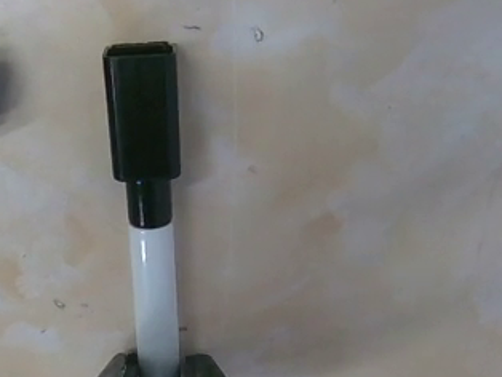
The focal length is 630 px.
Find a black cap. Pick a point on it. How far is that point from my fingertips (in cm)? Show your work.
Where the fingertips would meet: pixel (163, 357), depth: about 14.9 cm
Black cap: pixel (141, 90), depth: about 11.2 cm
Ahead = object depth - fingertip depth = 11.2 - 14.9 = -3.7 cm
Right of the fingertips: about -0.3 cm
Down from the fingertips: about -5.3 cm
Total distance = sqrt(ahead^2 + right^2 + down^2) = sqrt((-3.7)^2 + (-0.3)^2 + (-5.3)^2) = 6.5 cm
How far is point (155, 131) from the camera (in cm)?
11.5
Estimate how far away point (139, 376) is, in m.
0.147
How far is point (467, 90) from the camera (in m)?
0.122
